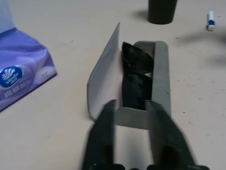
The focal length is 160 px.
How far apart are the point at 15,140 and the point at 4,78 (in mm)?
69

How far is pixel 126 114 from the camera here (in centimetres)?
15.8

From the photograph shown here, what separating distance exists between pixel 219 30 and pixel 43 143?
0.372m

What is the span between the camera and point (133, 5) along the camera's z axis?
19.57 inches

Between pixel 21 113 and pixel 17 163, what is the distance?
0.063m

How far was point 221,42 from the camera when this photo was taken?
0.288 meters

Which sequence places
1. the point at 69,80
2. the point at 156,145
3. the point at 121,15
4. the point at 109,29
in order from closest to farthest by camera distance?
the point at 156,145, the point at 69,80, the point at 109,29, the point at 121,15

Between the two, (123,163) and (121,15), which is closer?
(123,163)

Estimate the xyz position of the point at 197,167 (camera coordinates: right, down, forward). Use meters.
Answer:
(0.033, 0.032, 0.060)

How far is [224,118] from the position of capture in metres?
0.164

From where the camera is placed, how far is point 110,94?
20.0 centimetres

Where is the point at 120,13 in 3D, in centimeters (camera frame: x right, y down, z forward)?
(2.2, -19.8, 44.7)

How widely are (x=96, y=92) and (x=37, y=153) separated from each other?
0.264 ft

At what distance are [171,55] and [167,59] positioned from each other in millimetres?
55

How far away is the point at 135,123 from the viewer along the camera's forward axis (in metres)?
0.161

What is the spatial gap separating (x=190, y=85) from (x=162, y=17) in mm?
214

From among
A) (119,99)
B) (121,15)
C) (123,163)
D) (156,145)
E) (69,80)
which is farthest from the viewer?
(121,15)

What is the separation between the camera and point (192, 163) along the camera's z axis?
0.064 m

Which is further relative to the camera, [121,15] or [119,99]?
[121,15]

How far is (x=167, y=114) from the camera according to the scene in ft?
0.317

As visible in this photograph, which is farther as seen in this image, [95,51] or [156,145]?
[95,51]

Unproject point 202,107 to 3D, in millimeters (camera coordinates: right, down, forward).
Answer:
(101, 25, 177)

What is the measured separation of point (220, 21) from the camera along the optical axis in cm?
36.0
